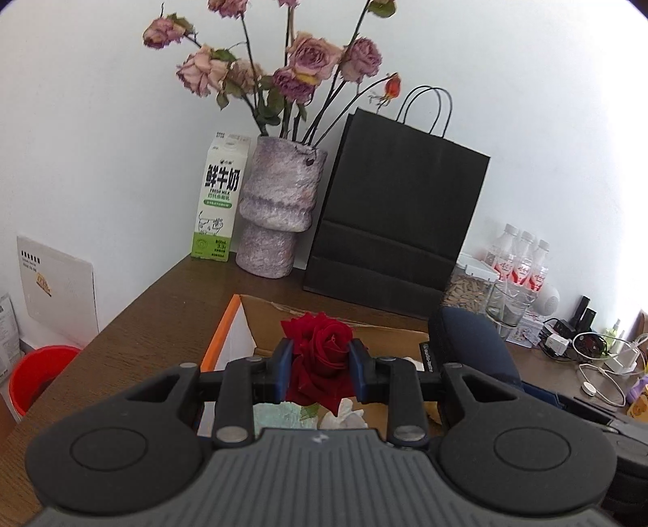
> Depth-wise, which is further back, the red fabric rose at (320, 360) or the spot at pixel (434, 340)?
spot at pixel (434, 340)
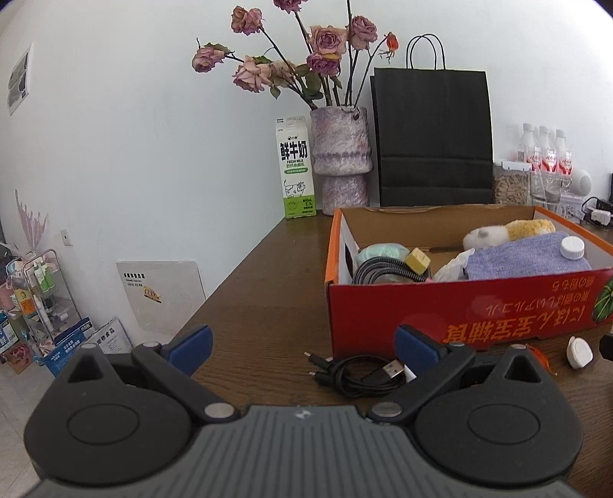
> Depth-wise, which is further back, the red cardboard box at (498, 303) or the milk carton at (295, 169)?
milk carton
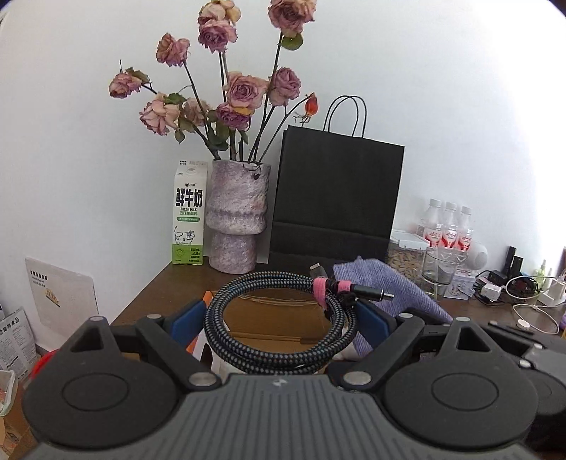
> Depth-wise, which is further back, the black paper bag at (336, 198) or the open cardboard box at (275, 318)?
black paper bag
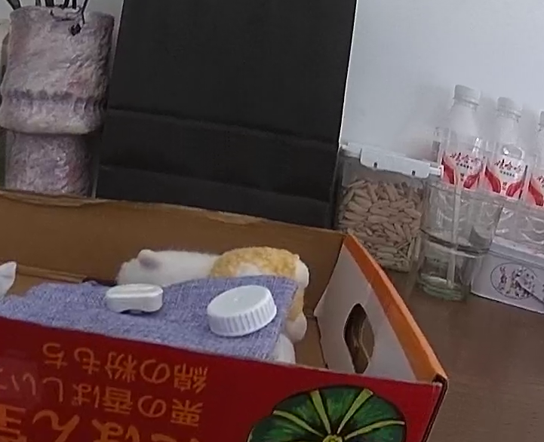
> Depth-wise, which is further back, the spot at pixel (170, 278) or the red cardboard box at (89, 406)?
spot at pixel (170, 278)
